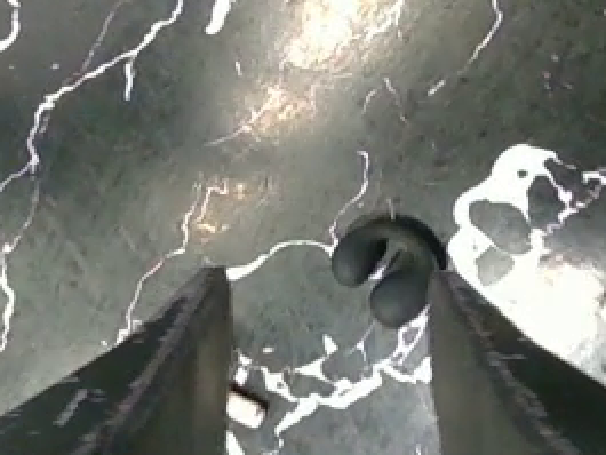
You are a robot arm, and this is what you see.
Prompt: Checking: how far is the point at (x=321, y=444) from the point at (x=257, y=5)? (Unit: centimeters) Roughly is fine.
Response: approximately 12 cm

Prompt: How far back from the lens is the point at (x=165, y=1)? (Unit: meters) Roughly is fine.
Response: approximately 0.23 m

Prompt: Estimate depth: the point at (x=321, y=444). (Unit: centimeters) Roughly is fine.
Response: approximately 25 cm

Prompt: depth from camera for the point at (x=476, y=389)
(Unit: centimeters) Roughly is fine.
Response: approximately 9 cm

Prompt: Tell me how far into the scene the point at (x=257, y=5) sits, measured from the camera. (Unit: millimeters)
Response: approximately 224 mm

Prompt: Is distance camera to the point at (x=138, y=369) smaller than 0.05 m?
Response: nope

